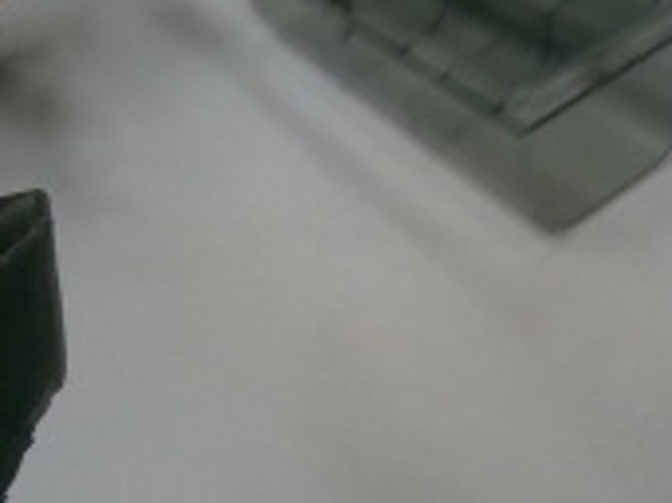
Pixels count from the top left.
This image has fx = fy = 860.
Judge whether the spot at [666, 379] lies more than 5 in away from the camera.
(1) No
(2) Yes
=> (2) Yes
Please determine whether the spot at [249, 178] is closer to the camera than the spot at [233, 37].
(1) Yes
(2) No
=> (1) Yes
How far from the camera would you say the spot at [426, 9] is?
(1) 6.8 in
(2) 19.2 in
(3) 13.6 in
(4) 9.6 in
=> (3) 13.6 in
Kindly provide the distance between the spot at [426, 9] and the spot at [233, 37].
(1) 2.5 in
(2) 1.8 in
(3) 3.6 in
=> (3) 3.6 in
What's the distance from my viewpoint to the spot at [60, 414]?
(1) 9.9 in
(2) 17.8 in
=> (1) 9.9 in
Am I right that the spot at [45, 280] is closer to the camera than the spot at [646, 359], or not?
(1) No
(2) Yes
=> (2) Yes
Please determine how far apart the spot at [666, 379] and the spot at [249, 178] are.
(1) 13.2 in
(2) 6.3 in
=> (2) 6.3 in
